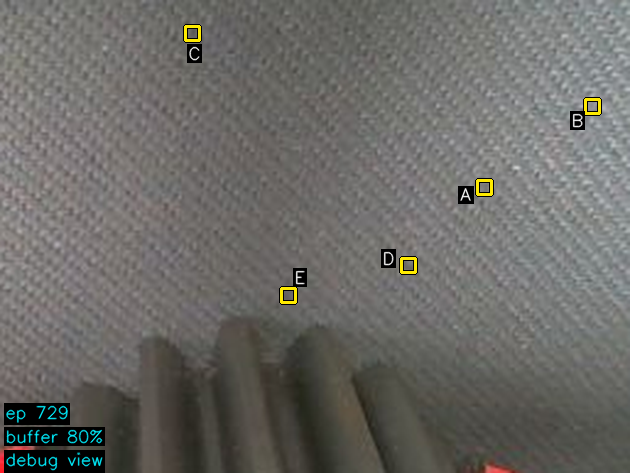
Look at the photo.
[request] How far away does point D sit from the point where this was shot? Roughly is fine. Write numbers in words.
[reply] ten centimetres
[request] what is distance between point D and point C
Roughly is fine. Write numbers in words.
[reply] three centimetres
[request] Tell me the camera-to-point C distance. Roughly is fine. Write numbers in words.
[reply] eight centimetres
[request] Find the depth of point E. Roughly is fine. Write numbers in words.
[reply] nine centimetres
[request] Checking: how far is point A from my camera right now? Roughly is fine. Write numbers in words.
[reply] nine centimetres
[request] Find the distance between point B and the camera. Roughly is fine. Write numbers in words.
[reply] nine centimetres
